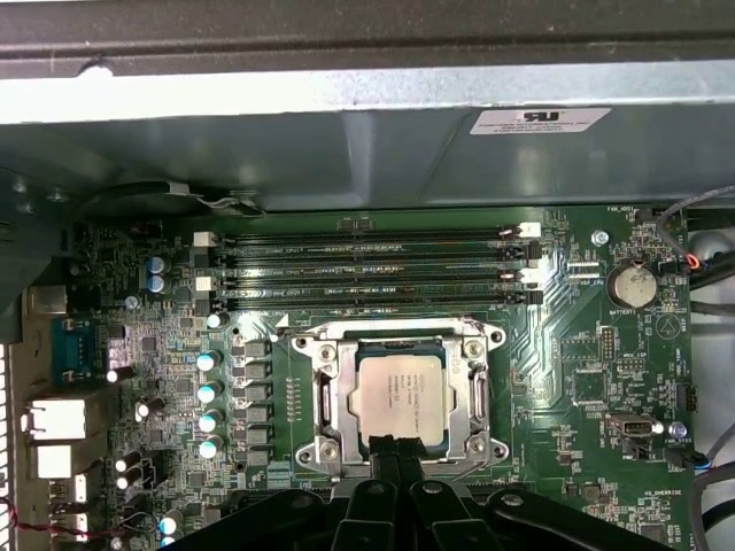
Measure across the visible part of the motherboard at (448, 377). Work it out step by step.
True size ≈ 30.5 cm
Edge pixels: (53, 378), (690, 377)
Apparent size = √((690 − 53)² + (378 − 377)²) = 637 px
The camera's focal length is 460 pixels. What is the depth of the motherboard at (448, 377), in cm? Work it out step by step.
Depth = focal length × true size / apparent size = 460 × 30.5 / 637 = 22.0 cm
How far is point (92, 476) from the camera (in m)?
0.21
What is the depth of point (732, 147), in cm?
13.4
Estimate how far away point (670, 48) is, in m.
0.07
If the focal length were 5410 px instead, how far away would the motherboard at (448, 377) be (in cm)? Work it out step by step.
Depth = focal length × true size / apparent size = 5410 × 30.5 / 637 = 259.0 cm
